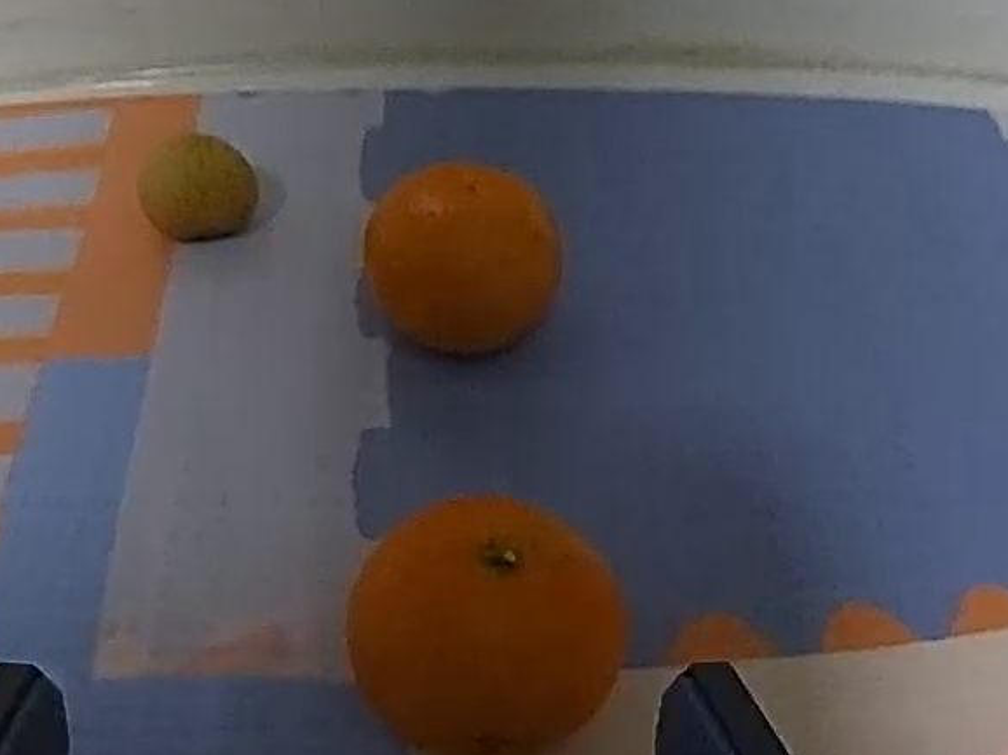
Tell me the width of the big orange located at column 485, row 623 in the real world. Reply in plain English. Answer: The breadth of the big orange located at column 485, row 623 is about 4.0 centimetres.
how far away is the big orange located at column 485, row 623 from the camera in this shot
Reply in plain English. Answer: The camera is separated from the big orange located at column 485, row 623 by 14.3 centimetres.
